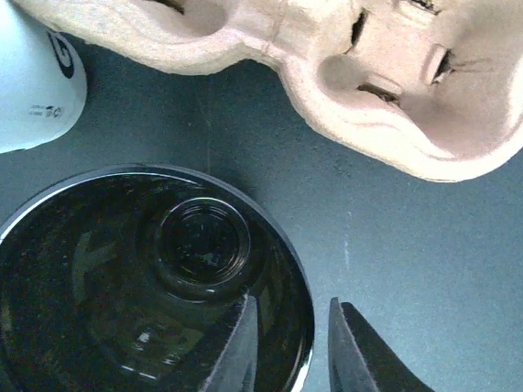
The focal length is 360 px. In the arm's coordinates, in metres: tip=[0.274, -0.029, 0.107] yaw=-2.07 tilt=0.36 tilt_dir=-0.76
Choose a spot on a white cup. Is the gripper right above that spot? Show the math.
White cup: pixel (40, 70)
Going straight down, the gripper lands at: (281, 258)
Gap right in the image ≈ -0.090 m
Gap up in the image ≈ 0.076 m
Image right, in the arm's axes = (cos(yaw), sin(yaw)) = (cos(-2.07), sin(-2.07)) = (-0.479, -0.878)
Image up, in the arm's axes = (-sin(yaw), cos(yaw)) = (0.878, -0.479)
Move = gap right · image right + gap up · image up = -0.090 · (-0.479, -0.878) + 0.076 · (0.878, -0.479) = (0.110, 0.043) m
New position = tip + move = (0.274, -0.029) + (0.110, 0.043) = (0.384, 0.014) m
Distance to move = √(0.110² + 0.043²) = 0.118 m
Lined up (within 0.02 m)? 0.118 ≥ 0.02, so no
